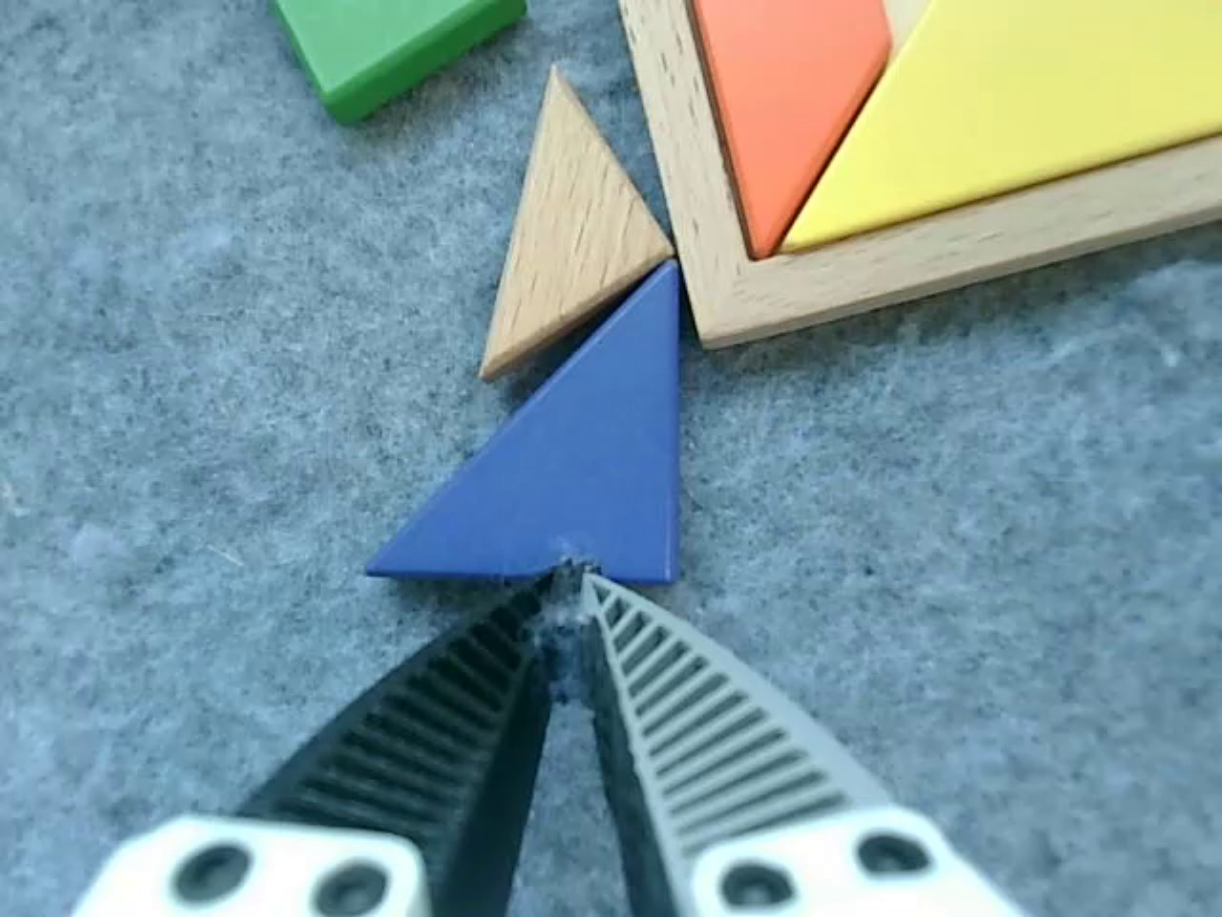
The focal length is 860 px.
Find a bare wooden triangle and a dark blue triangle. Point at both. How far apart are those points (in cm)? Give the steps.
Bare wooden triangle: pixel (569, 230), depth ≈ 12.5 cm
Dark blue triangle: pixel (569, 469), depth ≈ 12.2 cm
Offset across the image ≈ 3.5 cm
Depth offset = 12.5 − 12.2 = 0.3 cm
Distance = √(offset across the image² + depth offset²) = √(3.5² + 0.3²) = 3.5 cm
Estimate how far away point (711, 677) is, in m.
0.097
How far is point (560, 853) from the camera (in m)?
0.129
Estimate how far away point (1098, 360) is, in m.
0.121
